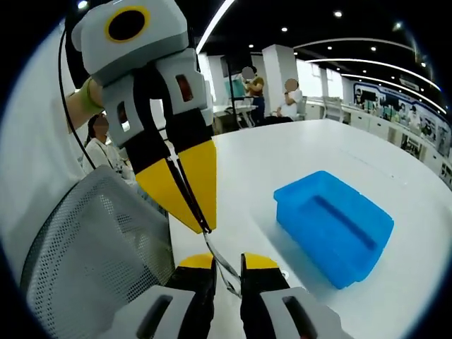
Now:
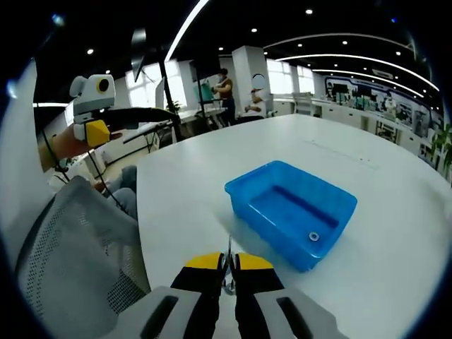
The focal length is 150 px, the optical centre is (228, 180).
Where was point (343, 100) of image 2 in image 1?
[371, 108]
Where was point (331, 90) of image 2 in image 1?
[360, 96]
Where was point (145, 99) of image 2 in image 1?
hidden
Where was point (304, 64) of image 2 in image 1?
[334, 68]
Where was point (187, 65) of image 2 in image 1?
[218, 60]
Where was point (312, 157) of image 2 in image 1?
[349, 169]
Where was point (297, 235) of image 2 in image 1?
[337, 251]
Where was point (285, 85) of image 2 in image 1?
[314, 87]
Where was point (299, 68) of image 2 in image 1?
[328, 71]
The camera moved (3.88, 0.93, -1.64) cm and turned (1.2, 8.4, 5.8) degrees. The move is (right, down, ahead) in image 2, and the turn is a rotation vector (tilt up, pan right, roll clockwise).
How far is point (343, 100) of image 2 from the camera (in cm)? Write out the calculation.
Same point in image 1: (371, 108)
Lens distortion: too large to triangulate
Depth ≈ 310.1 cm
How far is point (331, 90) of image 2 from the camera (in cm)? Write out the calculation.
Same point in image 1: (360, 96)
Lens distortion: too large to triangulate
Depth ≈ 333.0 cm
